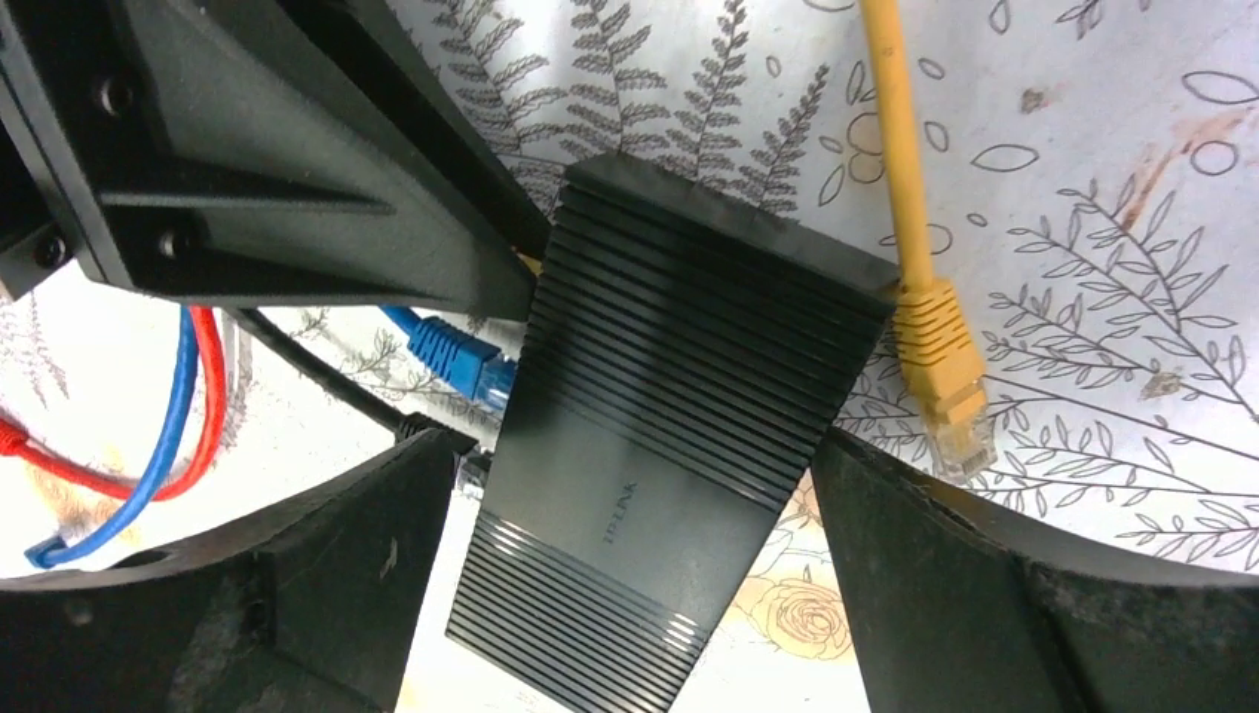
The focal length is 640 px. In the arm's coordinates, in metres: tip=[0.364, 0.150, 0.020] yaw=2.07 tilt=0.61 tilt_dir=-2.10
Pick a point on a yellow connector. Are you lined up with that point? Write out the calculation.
Yellow connector: at (942, 363)
Going straight down, the gripper lands at: (632, 442)
Error right in the picture: about 0.062 m
Error up in the picture: about 0.026 m
Picture right, in the arm's axes = (cos(yaw), sin(yaw)) = (cos(2.07), sin(2.07)) = (-0.479, 0.878)
Picture up, in the arm's axes = (-sin(yaw), cos(yaw)) = (-0.878, -0.479)
Move = error right * picture right + error up * picture up = 0.062 * (-0.479, 0.878) + 0.026 * (-0.878, -0.479) = (-0.053, 0.042) m
New position = tip + move = (0.364, 0.150) + (-0.053, 0.042) = (0.311, 0.192) m
Distance to move = sqrt((-0.053)^2 + 0.042^2) = 0.068 m
Lined up (within 0.02 m)? 0.068 >= 0.02, so no
